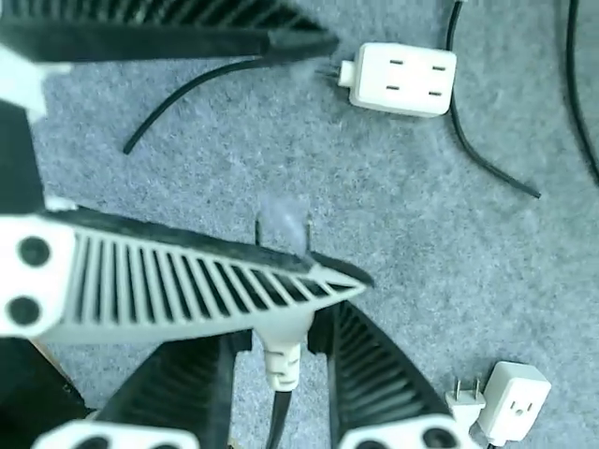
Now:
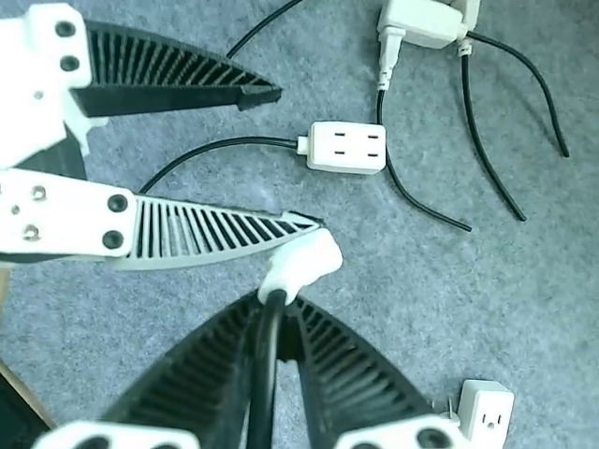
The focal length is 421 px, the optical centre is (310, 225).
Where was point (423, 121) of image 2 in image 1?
[506, 47]
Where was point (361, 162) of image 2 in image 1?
[419, 102]
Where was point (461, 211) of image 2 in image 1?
[531, 172]
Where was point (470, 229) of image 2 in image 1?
[538, 195]
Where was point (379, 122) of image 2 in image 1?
[449, 46]
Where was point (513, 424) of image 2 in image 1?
[542, 409]
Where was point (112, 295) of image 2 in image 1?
hidden
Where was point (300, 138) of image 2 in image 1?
[345, 64]
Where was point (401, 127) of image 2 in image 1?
[476, 55]
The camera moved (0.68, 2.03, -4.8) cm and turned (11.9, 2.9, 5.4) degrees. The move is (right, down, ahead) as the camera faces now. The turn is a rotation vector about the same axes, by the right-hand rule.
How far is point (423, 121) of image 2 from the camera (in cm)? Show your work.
In image 1: (506, 47)
Lens distortion: small
Without the rotation = (506, 47) rotated by (-11.9, -2.9, -5.4) degrees = (457, 131)
Shift in x = 457 − 423 = 34 px
Pixels from centre = 457 − 310 = 147 px
Depth = (focal length × move right − pixels from centre × move ahead) ÷ shift = (421 × 0.68 − 147 × (-4.8)) ÷ 34 = (286.28 − (-705.6)) ÷ 34 = 991.88 ÷ 34 = 29.2 cm
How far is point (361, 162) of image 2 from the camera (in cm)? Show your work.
In image 1: (419, 102)
Lens distortion: small
Without the rotation = (419, 102) rotated by (-11.9, -2.9, -5.4) degrees = (385, 185)
Shift in x = 385 − 361 = 24 px
Pixels from centre = 385 − 310 = 75 px
Depth = (focal length × move right − pixels from centre × move ahead) ÷ shift = (421 × 0.68 − 75 × (-4.8)) ÷ 24 = (286.28 − (-360)) ÷ 24 = 646.28 ÷ 24 = 26.9 cm
